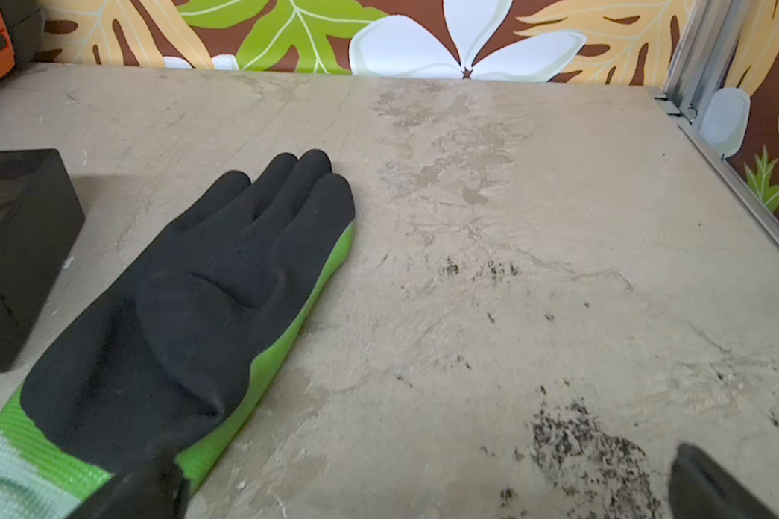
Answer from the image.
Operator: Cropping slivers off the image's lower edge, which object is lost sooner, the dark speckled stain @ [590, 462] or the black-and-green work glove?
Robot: The dark speckled stain
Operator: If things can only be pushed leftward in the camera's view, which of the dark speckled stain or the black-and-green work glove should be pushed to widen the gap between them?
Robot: The black-and-green work glove
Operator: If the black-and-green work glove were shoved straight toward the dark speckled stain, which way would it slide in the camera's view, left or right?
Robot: Right
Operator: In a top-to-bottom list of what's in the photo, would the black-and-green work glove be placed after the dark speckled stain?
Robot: No
